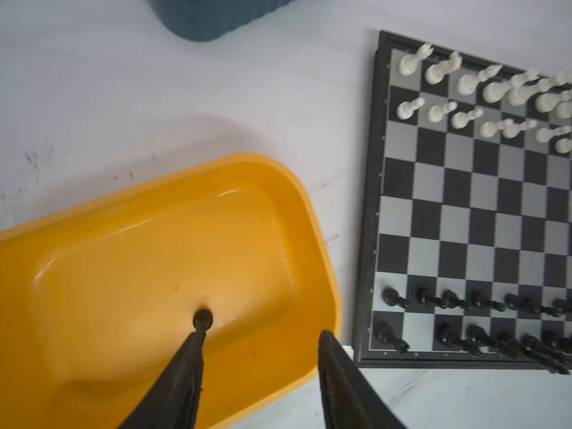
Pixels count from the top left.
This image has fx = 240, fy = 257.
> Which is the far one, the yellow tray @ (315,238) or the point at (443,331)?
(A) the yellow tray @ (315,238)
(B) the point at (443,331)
B
